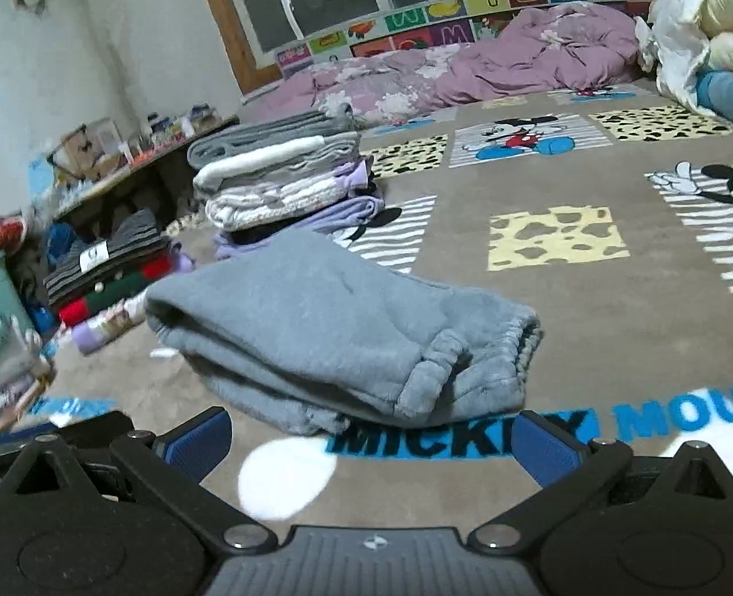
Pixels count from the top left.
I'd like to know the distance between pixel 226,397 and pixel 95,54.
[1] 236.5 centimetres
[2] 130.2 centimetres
[1]
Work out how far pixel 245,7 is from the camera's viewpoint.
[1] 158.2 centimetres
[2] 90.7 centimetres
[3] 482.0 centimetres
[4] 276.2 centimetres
[1]
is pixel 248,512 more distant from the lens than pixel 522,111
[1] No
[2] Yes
[1]
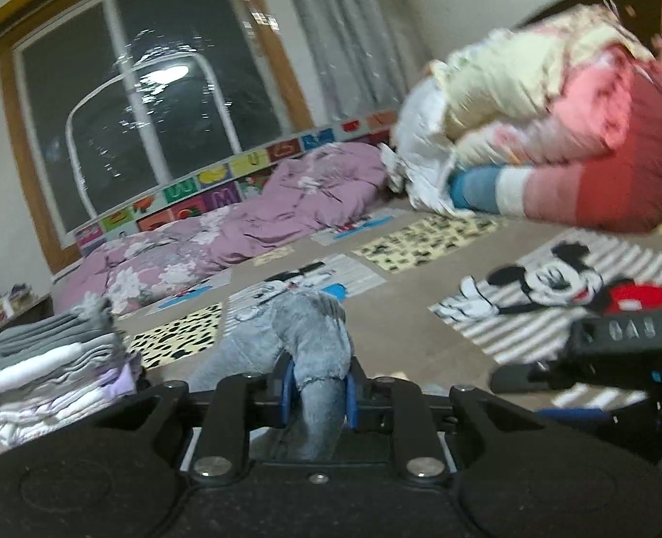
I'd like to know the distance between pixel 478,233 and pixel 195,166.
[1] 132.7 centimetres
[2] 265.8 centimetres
[1]
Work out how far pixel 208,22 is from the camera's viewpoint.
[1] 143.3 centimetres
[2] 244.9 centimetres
[1]
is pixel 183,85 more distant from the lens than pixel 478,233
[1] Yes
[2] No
[1]
